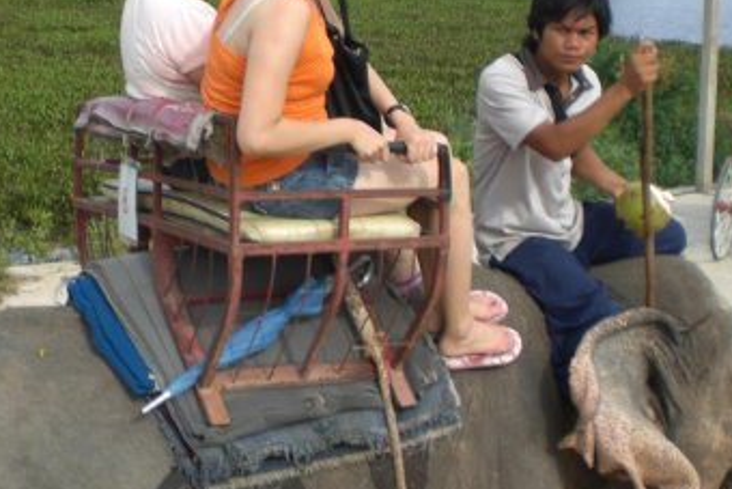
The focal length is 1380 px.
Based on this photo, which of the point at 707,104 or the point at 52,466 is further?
the point at 707,104

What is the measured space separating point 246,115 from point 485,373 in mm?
883

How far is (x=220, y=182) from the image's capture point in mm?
2874

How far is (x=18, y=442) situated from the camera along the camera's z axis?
2433 millimetres

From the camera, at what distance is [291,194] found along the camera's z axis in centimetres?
260

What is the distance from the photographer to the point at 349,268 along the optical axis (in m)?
2.88

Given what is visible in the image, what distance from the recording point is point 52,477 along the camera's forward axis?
7.93 feet

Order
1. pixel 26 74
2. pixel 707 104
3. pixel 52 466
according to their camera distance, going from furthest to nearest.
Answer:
pixel 26 74 → pixel 707 104 → pixel 52 466

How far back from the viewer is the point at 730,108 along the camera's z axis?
15747 millimetres

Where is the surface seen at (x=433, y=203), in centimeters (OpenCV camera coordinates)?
(14, -8, 283)

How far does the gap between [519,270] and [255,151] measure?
1061 mm

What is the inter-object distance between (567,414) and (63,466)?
4.23 feet

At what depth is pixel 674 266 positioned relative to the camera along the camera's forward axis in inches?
140

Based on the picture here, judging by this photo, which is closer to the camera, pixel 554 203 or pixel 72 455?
pixel 72 455

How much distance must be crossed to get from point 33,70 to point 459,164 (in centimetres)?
1703

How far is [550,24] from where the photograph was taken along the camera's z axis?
11.7 feet

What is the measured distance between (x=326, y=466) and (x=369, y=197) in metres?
0.53

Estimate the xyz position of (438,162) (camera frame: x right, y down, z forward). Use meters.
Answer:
(0.14, -0.16, 2.77)

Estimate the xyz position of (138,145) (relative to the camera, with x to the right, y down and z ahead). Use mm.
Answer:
(-496, -217, 2998)

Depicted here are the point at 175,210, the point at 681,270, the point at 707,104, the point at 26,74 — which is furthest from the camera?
the point at 26,74

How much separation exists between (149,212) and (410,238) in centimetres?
62

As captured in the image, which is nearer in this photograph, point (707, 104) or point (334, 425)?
point (334, 425)

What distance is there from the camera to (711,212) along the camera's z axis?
9.84 meters
